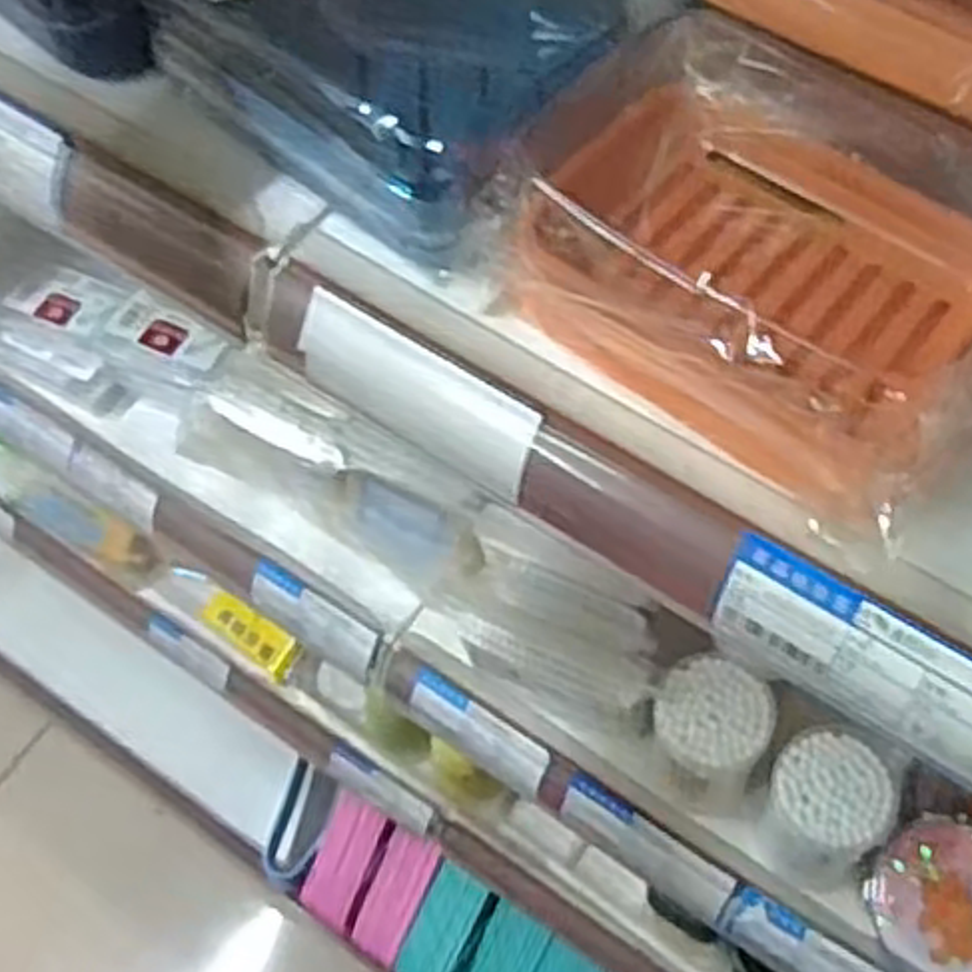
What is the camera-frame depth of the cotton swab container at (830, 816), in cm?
54.4
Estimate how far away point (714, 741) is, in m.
0.54
